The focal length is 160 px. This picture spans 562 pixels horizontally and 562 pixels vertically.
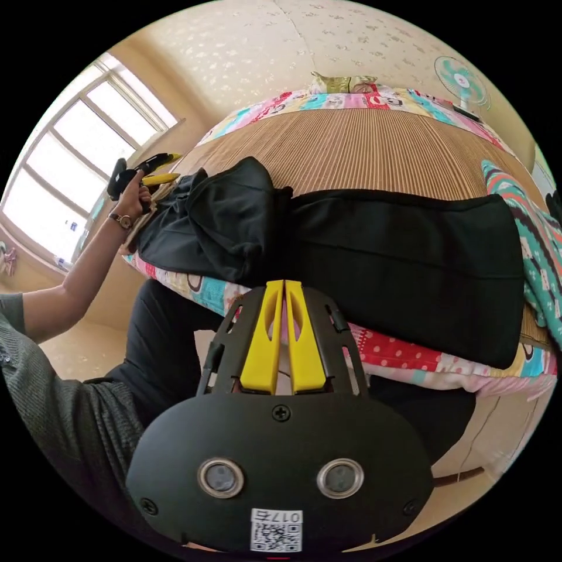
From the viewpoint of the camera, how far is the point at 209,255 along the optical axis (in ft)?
1.02

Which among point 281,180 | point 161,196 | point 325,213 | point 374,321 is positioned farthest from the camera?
point 161,196

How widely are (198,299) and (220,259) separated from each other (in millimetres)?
126

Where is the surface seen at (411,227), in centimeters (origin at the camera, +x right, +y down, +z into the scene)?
(22.0, -9.7, 21.0)

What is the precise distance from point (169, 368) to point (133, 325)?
0.659 ft

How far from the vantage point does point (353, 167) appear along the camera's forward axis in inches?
12.28

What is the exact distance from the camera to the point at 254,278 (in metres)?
0.27

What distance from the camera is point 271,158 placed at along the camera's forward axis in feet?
1.44

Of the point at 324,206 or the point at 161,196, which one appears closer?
the point at 324,206

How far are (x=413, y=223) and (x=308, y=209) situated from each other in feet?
0.62

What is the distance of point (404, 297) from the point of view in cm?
18.5

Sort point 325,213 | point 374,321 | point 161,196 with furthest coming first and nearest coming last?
point 161,196
point 325,213
point 374,321

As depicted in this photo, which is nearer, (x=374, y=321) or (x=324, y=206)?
(x=374, y=321)

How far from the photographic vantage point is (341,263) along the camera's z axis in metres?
0.23

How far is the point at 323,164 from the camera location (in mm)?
349

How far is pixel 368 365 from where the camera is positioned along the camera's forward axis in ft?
0.62

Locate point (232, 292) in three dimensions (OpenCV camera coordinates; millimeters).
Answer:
(-86, 12, 296)

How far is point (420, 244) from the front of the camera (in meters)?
0.20

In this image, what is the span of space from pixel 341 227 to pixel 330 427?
27.0 centimetres

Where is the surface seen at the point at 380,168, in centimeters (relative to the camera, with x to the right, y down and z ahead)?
(24.0, -27.4, 28.3)

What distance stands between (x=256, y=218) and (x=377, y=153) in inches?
14.97

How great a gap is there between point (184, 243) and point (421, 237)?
51.7 centimetres

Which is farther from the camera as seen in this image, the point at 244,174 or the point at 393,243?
the point at 244,174
